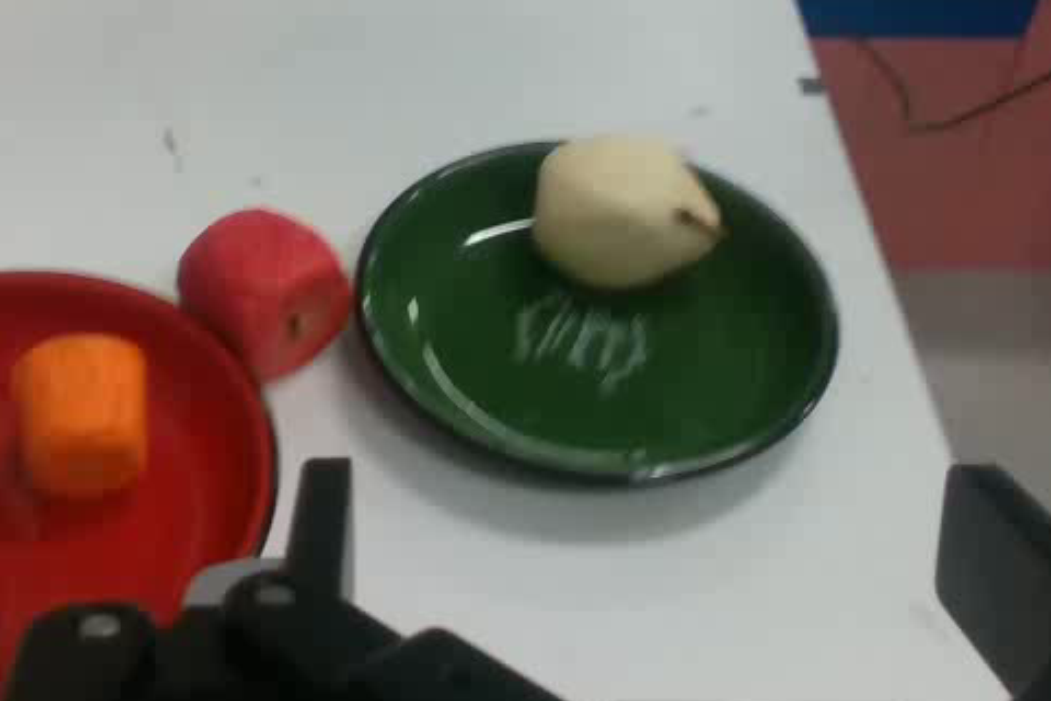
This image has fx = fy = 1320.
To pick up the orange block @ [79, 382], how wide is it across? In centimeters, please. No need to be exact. 5cm
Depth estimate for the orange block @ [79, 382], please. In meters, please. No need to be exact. 0.53m
